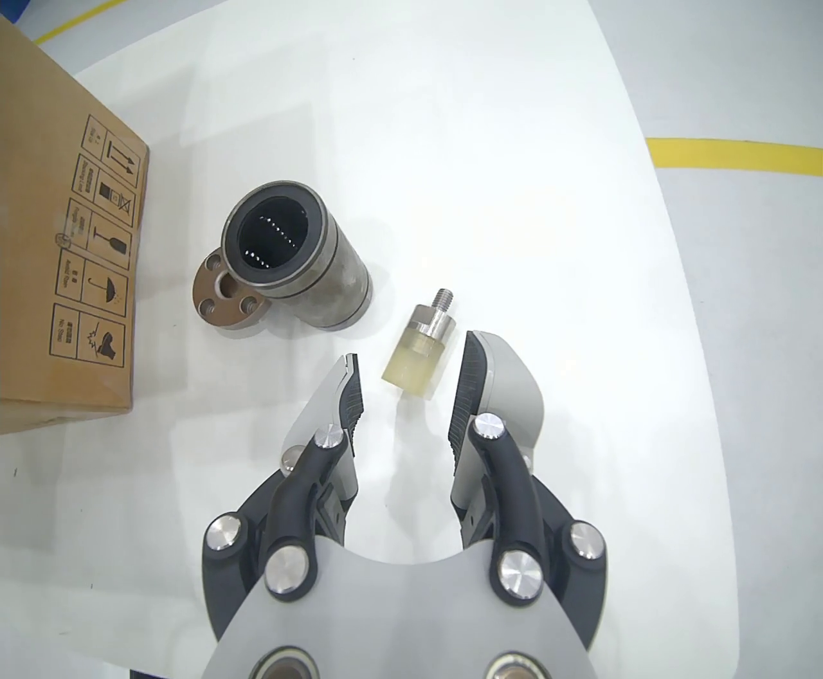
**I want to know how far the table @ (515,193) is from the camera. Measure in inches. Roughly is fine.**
In camera coordinates, the table @ (515,193) has a depth of 8 inches.

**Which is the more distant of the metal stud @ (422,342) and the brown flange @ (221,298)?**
Out of the metal stud @ (422,342) and the brown flange @ (221,298), the one further from the camera is the brown flange.

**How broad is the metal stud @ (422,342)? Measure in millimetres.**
The metal stud @ (422,342) is roughly 24 millimetres across.

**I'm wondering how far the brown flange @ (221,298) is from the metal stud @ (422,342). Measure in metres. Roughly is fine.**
The brown flange @ (221,298) lies at a distance from the metal stud @ (422,342) of about 0.13 metres.

